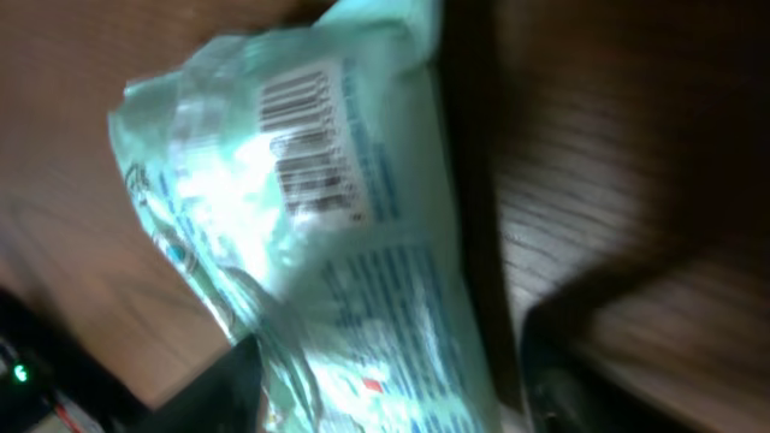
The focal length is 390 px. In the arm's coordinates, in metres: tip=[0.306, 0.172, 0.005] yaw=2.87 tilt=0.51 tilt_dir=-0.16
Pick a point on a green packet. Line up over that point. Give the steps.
Green packet: at (279, 140)
Spot straight below the gripper: (380, 358)
Error right in the image ≈ -0.012 m
Error up in the image ≈ 0.056 m
Image right, in the arm's axes = (cos(yaw), sin(yaw)) = (cos(2.87), sin(2.87)) = (-0.963, 0.268)
Image up, in the arm's axes = (-sin(yaw), cos(yaw)) = (-0.268, -0.963)
Move = error right * image right + error up * image up = -0.012 * (-0.963, 0.268) + 0.056 * (-0.268, -0.963) = (-0.003, -0.057) m
Target = tip + move = (0.306, 0.172) + (-0.003, -0.057) = (0.303, 0.115) m
Length of the move = sqrt((-0.003)^2 + (-0.057)^2) = 0.057 m
Lined up before moving (within 0.02 m)? 0.057 >= 0.02, so no
